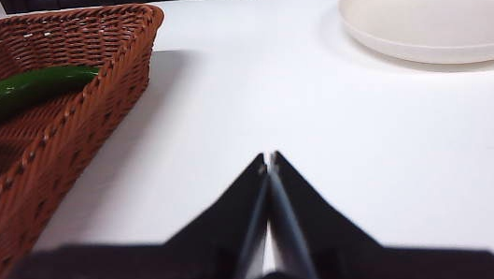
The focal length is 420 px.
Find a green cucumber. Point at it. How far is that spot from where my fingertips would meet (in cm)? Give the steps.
Where the fingertips would meet: pixel (273, 183), depth ≈ 12.3 cm
Green cucumber: pixel (24, 92), depth ≈ 35.2 cm
Forward = object depth - fingertip depth = 35.2 - 12.3 = 22.9 cm
Right of the fingertips ≈ -20.5 cm
Down from the fingertips ≈ -2.1 cm
Total distance = √(forward² + right² + down²) = √(22.9² + (-20.5)² + (-2.1)²) = 30.8 cm
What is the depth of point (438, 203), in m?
0.241
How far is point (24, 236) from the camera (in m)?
0.242
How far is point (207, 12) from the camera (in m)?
0.545
